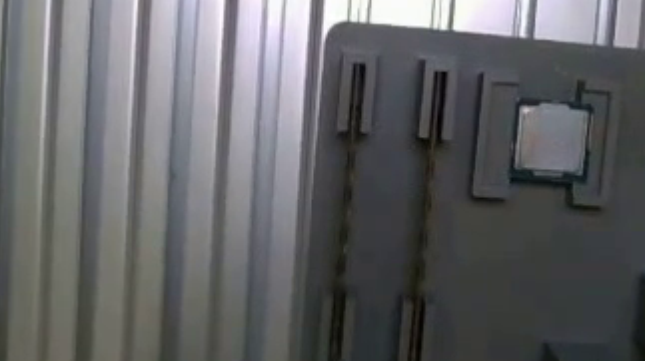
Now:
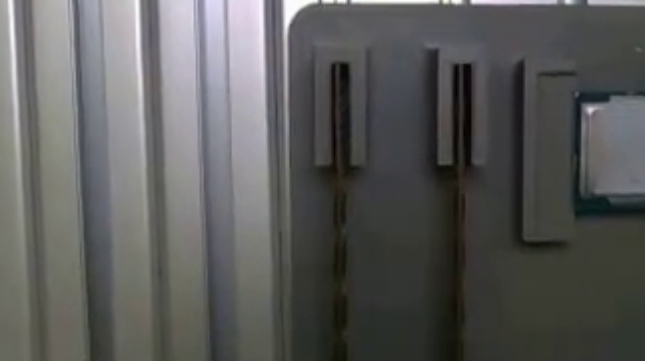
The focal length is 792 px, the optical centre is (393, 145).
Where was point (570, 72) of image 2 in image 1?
[514, 84]
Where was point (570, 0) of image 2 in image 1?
[521, 33]
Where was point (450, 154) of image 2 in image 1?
[427, 131]
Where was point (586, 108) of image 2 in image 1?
[523, 109]
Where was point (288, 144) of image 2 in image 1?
[318, 116]
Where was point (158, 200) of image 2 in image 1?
[224, 147]
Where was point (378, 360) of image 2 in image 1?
[366, 270]
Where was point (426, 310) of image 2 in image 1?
[402, 238]
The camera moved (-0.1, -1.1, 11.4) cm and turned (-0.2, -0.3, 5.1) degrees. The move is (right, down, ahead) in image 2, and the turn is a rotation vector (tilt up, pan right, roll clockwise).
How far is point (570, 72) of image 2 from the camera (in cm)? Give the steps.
In image 1: (514, 84)
Lens distortion: small
With the camera's turn undone = (514, 84) rotated by (0.2, 0.3, -5.1) degrees = (512, 70)
Parallax in x = 512 − 570 = -58 px
Pixels from centre = 512 − 393 = 119 px
Depth = (focal length × move right − pixels from centre × move ahead) / parallax = (792 × (-0.1) − 119 × 11.4) / (-58) = (-79.2 − 1356.6) / (-58) = -1435.8 / (-58) = 24.8 cm
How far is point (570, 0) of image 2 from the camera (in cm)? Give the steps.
In image 1: (521, 33)
Lens distortion: small
With the camera's turn undone = (521, 33) rotated by (0.2, 0.3, -5.1) degrees = (515, 19)
Parallax in x = 515 − 570 = -55 px
Pixels from centre = 515 − 393 = 122 px
Depth = (focal length × move right − pixels from centre × move ahead) / parallax = (792 × (-0.1) − 122 × 11.4) / (-55) = (-79.2 − 1390.8) / (-55) = -1470 / (-55) = 26.7 cm
